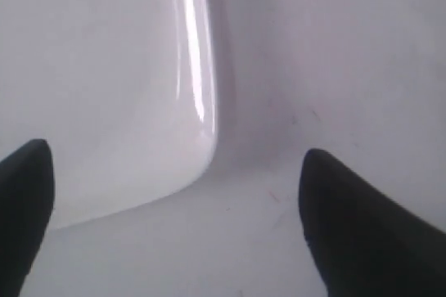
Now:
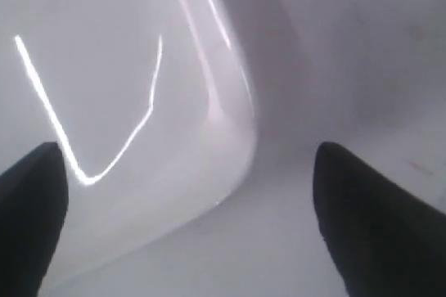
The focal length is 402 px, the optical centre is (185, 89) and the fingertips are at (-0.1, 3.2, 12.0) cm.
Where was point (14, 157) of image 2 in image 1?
[16, 143]
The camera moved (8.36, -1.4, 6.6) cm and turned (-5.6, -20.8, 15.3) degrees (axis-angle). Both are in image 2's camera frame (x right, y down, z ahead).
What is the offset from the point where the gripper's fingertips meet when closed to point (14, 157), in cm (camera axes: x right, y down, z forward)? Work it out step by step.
In image 1: (16, 143)
Lens distortion: small
Corrected for the turn = (16, 143) rotated by (5.6, 20.8, -15.3) degrees = (184, 121)
Parallax in x = 184 - 14 = 170 px
Pixels from centre = 184 - 185 = -1 px
Depth = (focal length * move right - pixels from centre * move ahead) / parallax = (402 * 8.36 - (-1) * 6.6) / 170 = (3360.72 - (-6.6)) / 170 = 3367.32 / 170 = 19.8 cm
Right of the camera = (x - centre x) * depth / focal length = (14 - 185) * 19.8 / 402 = -8.4 cm
Down from the camera = (y - centre y) * depth / focal length = (157 - 89) * 19.8 / 402 = 3.3 cm
From the fingertips = (right, down, depth) - fingertips = (-8.4, 3.3, 19.8) - (-0.1, 3.2, 12.0) = (-8.3, 0.1, 7.8) cm
Between the fingers? no
